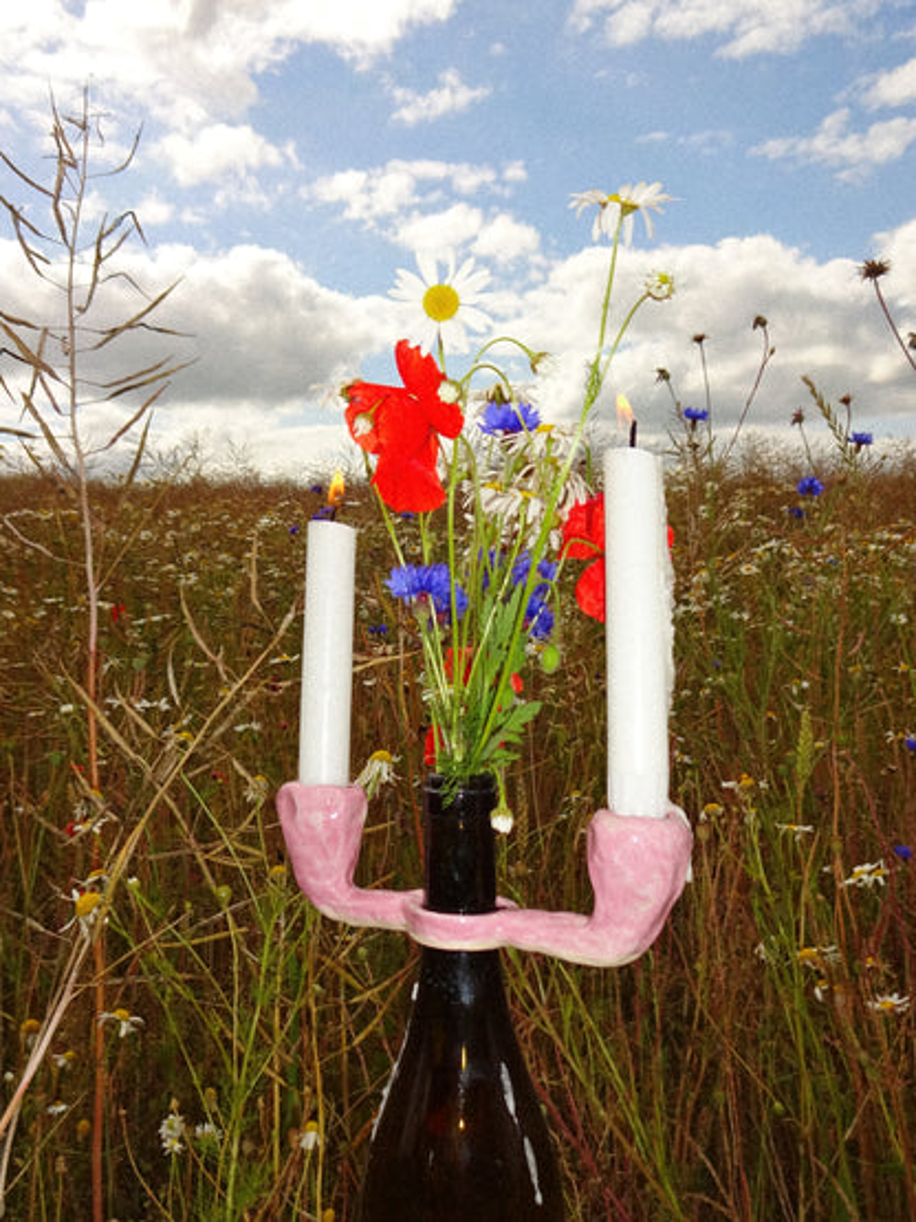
Input: I'm curious how wide the bottle neck at (459, 846) is.
Output: It measures about 29 millimetres.
Input: What's the actual width across the red poppy at (404, 430)?
Output: Approximately 48 millimetres.
Input: the white taper candle at (639, 633), width
Output: I'd estimate 26 millimetres.
Input: Estimate how far from the lens the pink ceramic candle holder at (573, 936) is.
Output: Close to 615 millimetres.
Input: The red poppy at (404, 430), length end to end?
Output: That's around 75 millimetres.
Input: How long is it, the pink ceramic candle holder at (573, 936)?
Output: 168 millimetres end to end.
